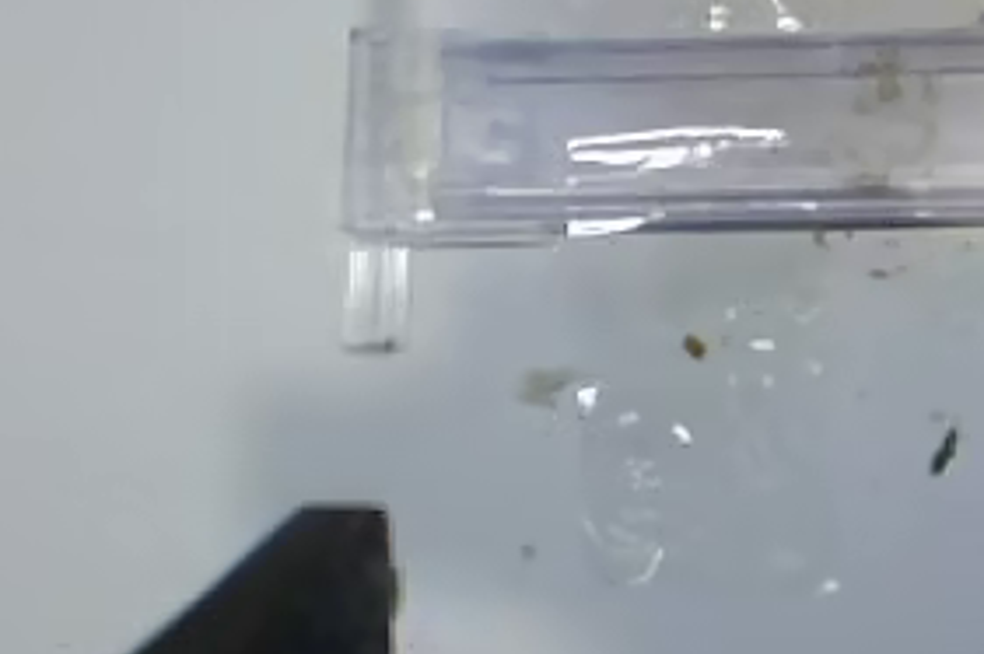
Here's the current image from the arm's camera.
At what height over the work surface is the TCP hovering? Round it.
18 centimeters.
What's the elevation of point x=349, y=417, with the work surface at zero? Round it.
0 centimeters.
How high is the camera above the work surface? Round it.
31 centimeters.
